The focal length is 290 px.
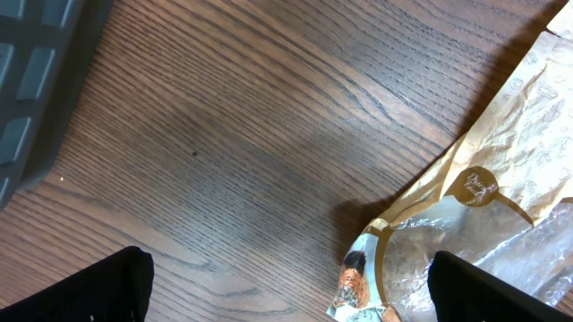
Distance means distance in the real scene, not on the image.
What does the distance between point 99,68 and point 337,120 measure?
154 millimetres

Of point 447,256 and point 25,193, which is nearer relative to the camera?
point 447,256

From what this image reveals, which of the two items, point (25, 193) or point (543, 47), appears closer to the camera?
point (543, 47)

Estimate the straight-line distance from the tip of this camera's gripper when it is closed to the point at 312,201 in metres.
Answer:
0.099

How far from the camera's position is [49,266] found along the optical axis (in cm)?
21.9

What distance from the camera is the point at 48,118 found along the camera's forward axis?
173mm

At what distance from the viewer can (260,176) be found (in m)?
0.191

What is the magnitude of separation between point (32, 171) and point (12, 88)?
0.083 m

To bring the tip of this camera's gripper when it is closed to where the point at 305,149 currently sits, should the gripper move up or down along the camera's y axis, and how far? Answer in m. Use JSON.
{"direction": "up", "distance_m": 0.041}

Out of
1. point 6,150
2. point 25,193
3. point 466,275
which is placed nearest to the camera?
point 466,275

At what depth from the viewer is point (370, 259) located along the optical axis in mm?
162

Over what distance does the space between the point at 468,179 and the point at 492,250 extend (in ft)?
0.142

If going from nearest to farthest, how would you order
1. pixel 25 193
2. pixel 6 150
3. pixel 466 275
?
pixel 466 275 < pixel 6 150 < pixel 25 193

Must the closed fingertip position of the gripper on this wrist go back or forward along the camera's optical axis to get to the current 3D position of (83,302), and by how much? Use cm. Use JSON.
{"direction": "back", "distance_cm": 2.7}

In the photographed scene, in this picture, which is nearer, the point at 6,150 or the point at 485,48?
the point at 6,150

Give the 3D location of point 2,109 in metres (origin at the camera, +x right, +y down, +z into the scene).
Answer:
(-0.123, -0.023, 0.124)

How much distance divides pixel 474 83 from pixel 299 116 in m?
0.105

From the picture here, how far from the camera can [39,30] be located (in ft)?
0.401

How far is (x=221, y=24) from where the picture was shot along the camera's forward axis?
0.563 feet

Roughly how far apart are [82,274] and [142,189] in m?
0.137

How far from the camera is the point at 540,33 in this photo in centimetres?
16.2

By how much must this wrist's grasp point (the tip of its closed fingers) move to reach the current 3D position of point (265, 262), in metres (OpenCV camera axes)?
(-0.015, 0.038, 0.110)

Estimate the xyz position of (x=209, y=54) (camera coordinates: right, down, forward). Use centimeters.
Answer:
(-4.7, -6.5, 17.6)

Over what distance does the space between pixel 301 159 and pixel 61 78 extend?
0.150 meters

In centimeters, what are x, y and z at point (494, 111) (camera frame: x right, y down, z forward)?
(12.4, -3.0, 17.3)

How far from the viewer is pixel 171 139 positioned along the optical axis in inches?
7.46

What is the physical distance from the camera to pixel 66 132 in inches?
7.61
